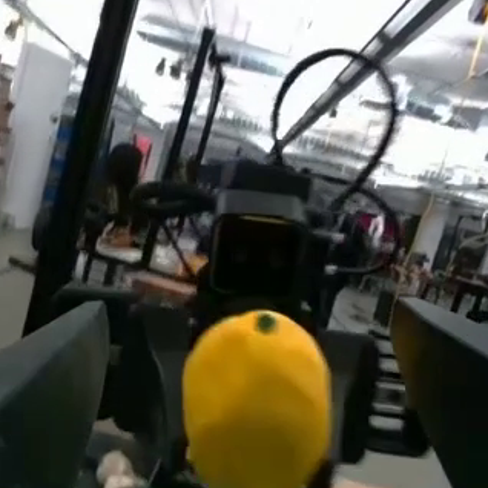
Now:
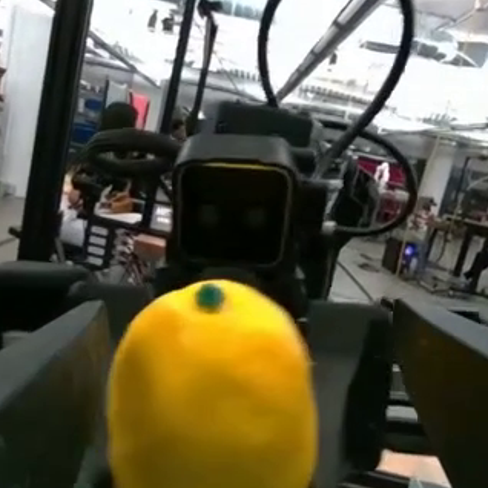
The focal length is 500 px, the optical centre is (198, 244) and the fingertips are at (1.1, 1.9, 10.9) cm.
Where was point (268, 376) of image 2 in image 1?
[304, 379]
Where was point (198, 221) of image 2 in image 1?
[231, 260]
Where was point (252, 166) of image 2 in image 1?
[276, 221]
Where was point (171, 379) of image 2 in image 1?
[236, 378]
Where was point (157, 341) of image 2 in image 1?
[226, 351]
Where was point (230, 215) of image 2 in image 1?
[255, 257]
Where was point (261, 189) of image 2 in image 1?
[281, 238]
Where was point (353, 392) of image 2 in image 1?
[349, 401]
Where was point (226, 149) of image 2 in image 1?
[255, 205]
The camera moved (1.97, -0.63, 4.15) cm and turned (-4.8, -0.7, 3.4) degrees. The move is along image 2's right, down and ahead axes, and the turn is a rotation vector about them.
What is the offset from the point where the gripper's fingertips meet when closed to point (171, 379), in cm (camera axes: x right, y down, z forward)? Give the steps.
Match in image 1: (236, 378)
Lens distortion: small
With the camera's turn undone = (236, 378) rotated by (4.8, 0.7, -3.4) degrees = (248, 332)
Shift in x = 248 - 171 = 77 px
Pixels from centre = 248 - 198 = 50 px
Depth = (focal length * move right - pixels from centre * move ahead) / shift = (500 * 1.97 - 50 * 4.15) / 77 = (985 - 207.5) / 77 = 777.5 / 77 = 10.1 cm
Right of the camera = (x - centre x) * depth / focal length = (171 - 198) * 10.1 / 500 = -0.5 cm
Down from the camera = (y - centre y) * depth / focal length = (379 - 244) * 10.1 / 500 = 2.7 cm
From the fingertips = (right, down, depth) - fingertips = (-0.5, 2.7, 10.1) - (1.1, 1.9, 10.9) = (-1.6, 0.8, -0.8) cm
If I closed now, would that point be between the fingertips? yes
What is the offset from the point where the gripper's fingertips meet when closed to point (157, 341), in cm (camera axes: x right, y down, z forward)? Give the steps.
Match in image 1: (226, 351)
Lens distortion: small
With the camera's turn undone = (226, 351) rotated by (4.8, 0.7, -3.4) degrees = (237, 306)
Shift in x = 237 - 157 = 80 px
Pixels from centre = 237 - 198 = 39 px
Depth = (focal length * move right - pixels from centre * move ahead) / shift = (500 * 1.97 - 39 * 4.15) / 80 = (985 - 161.85) / 80 = 823.15 / 80 = 10.3 cm
Right of the camera = (x - centre x) * depth / focal length = (157 - 198) * 10.3 / 500 = -0.8 cm
Down from the camera = (y - centre y) * depth / focal length = (341 - 244) * 10.3 / 500 = 2.0 cm
From the fingertips = (right, down, depth) - fingertips = (-0.8, 2.0, 10.3) - (1.1, 1.9, 10.9) = (-1.9, 0.1, -0.6) cm
If I closed now, would that point be between the fingertips? yes
